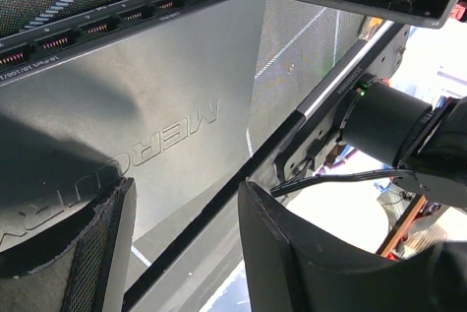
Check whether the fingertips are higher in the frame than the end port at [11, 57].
No.
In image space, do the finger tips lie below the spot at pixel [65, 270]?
No.
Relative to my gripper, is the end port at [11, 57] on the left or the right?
Going by the photo, left.
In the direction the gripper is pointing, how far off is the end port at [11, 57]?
I'd say 0.006 meters.
